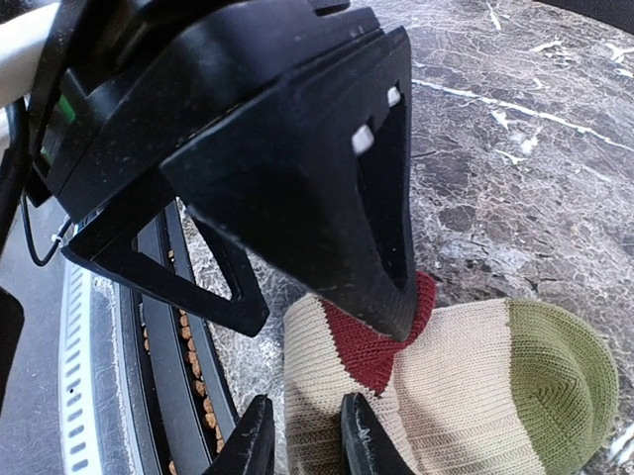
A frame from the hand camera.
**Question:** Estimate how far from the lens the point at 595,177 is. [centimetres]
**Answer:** 12.6 centimetres.

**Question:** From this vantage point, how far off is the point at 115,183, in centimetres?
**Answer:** 5.1 centimetres.

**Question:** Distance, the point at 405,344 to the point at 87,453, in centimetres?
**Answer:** 17.6 centimetres.

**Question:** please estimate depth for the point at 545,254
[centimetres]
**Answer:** 11.8 centimetres.

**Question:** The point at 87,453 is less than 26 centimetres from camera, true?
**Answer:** Yes.

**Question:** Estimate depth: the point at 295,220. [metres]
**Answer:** 0.048 metres.

